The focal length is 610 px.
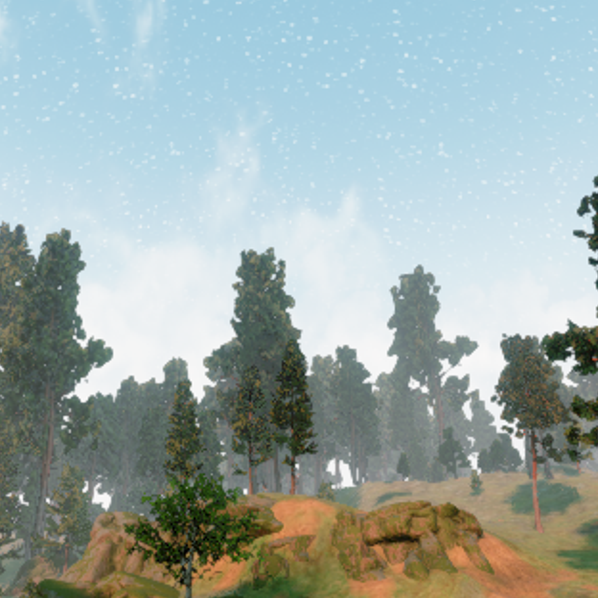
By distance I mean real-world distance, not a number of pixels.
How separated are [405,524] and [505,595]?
916cm

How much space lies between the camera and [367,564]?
46079 millimetres

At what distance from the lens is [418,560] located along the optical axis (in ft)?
151

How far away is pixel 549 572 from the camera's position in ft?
158

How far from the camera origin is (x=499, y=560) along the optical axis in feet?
157

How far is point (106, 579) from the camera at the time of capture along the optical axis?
49.3 meters

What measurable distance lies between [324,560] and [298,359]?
22.9m

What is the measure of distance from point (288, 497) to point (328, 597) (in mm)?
13760

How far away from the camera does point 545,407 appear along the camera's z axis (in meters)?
74.6

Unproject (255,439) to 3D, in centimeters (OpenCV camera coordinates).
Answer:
(-535, 1714, 7135)

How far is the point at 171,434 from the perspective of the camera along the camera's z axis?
71.6 metres

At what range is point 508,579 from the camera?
45838 millimetres

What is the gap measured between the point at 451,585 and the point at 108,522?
41.0m

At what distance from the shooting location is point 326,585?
150 ft

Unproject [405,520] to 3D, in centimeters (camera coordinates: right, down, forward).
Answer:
(860, 1858, 4994)

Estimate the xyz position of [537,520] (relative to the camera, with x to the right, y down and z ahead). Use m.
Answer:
(27.96, 26.71, 72.83)
